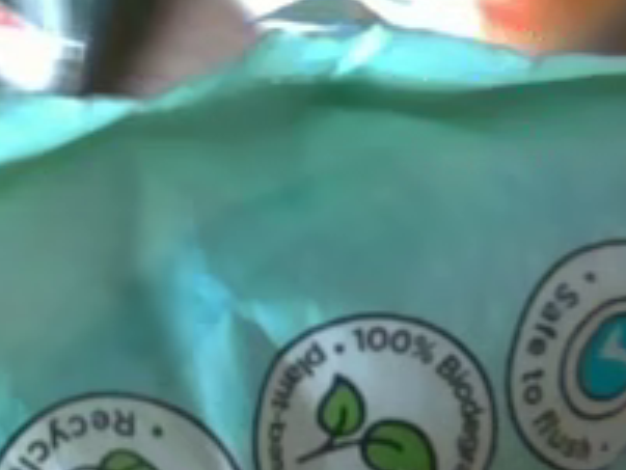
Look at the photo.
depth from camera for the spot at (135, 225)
7 centimetres
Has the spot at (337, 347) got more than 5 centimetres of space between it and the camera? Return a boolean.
true
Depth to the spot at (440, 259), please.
7 centimetres
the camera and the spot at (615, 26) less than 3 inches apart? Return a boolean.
false
